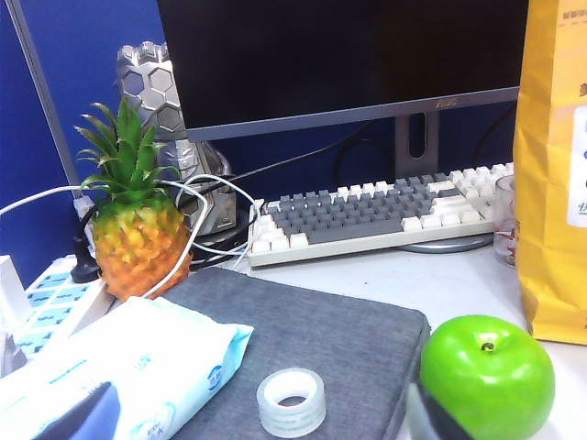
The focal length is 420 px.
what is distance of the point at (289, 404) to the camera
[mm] 290 mm.
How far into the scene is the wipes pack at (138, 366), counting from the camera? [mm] The wipes pack at (138, 366) sits about 294 mm away.
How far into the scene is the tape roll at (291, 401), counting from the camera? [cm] Around 29.1 cm.
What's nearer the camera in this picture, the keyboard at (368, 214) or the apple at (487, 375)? Should be the apple.
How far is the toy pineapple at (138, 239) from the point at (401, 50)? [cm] Around 35.2 cm, point to point.
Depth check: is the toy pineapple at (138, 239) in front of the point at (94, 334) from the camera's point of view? no
